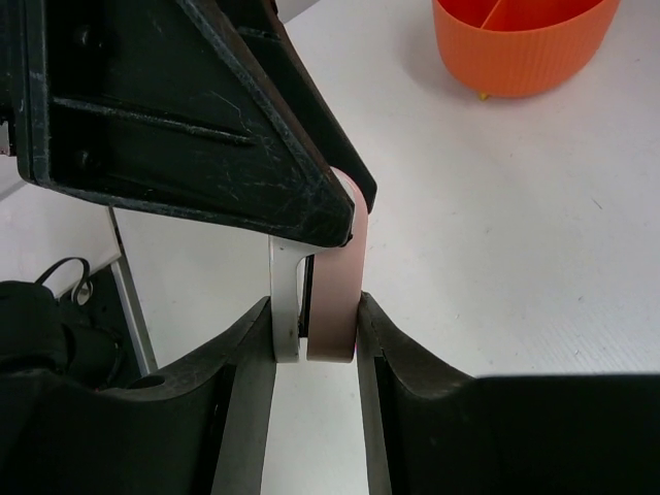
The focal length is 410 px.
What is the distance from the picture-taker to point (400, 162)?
398 mm

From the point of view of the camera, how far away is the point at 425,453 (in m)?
0.054

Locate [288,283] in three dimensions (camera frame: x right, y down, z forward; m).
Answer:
(-0.013, 0.010, 0.122)

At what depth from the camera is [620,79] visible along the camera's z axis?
35.9 cm

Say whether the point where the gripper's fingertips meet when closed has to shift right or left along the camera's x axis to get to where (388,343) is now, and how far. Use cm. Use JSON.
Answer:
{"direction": "right", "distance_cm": 1.8}

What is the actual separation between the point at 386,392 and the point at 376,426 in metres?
0.017

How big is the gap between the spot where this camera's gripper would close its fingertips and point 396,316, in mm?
215

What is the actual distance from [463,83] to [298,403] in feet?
1.079

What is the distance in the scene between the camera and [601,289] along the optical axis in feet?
1.020

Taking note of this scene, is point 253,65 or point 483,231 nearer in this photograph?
point 253,65

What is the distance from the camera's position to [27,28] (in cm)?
9.5

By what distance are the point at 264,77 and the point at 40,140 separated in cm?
6.0

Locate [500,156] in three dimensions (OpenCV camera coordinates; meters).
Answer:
(0.154, -0.086, 0.370)

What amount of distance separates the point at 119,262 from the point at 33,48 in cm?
41.3

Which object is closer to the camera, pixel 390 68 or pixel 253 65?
pixel 253 65

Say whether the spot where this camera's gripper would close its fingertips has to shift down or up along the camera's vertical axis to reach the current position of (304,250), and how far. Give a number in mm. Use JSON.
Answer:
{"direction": "up", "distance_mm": 19}

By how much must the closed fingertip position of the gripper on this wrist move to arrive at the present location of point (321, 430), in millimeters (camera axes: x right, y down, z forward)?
(-4, 132, 191)

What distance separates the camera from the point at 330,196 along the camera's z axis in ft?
0.364

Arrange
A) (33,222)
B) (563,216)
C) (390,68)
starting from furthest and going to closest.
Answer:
(33,222) → (390,68) → (563,216)

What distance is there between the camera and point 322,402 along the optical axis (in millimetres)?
347

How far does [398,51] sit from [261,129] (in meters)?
0.396

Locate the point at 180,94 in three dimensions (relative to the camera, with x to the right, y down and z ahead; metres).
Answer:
(-0.040, -0.041, 0.107)

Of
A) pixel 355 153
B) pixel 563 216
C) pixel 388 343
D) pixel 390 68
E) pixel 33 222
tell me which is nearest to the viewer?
pixel 388 343

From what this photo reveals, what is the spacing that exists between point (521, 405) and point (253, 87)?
9.6 centimetres

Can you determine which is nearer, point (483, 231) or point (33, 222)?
point (483, 231)

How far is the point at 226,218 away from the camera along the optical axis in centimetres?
11.4

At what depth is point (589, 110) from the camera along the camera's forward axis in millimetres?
358
